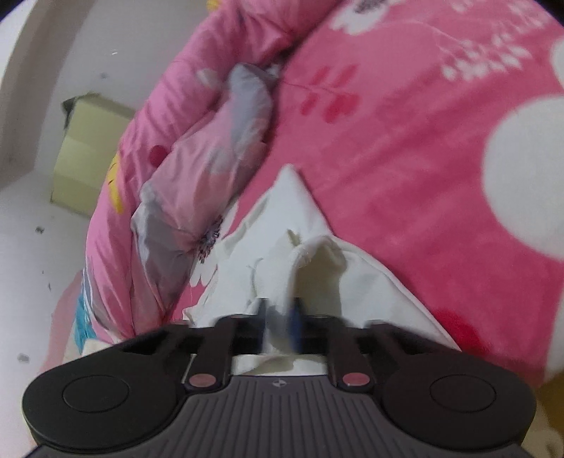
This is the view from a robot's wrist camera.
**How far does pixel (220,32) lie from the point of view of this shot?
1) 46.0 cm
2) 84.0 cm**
1

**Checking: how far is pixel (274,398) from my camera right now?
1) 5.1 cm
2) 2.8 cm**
1

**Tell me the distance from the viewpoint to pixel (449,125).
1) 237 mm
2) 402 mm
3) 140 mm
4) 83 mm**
3

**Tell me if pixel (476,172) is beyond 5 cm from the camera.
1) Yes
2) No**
1

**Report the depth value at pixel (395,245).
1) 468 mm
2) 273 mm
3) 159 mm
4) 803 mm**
3

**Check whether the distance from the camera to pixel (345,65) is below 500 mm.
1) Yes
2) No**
1

